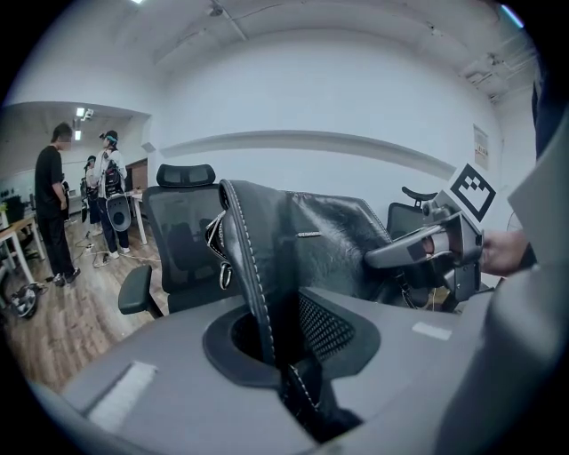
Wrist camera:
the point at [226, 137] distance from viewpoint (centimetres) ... 134
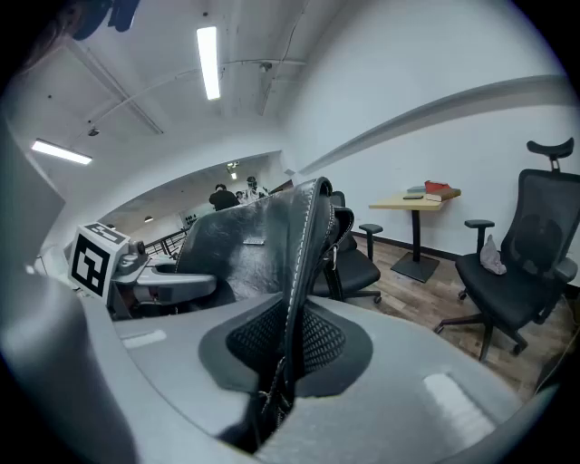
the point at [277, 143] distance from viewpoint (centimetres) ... 284
